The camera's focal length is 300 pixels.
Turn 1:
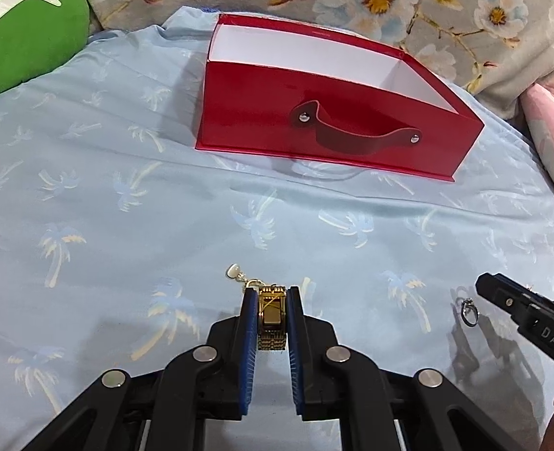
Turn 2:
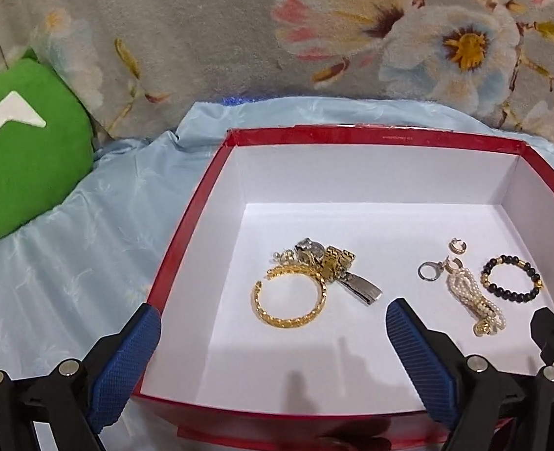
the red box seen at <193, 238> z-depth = 19.2 cm.
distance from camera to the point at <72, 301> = 23.8 cm.
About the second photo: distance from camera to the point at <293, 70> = 36.7 cm.
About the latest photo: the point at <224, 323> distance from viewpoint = 22.3 cm.
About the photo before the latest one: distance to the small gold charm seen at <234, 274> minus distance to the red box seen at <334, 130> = -4.7 cm.
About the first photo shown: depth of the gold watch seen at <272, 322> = 11.0 cm.
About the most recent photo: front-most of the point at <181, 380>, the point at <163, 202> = The point at <181, 380>.
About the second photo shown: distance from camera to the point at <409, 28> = 29.2 cm.
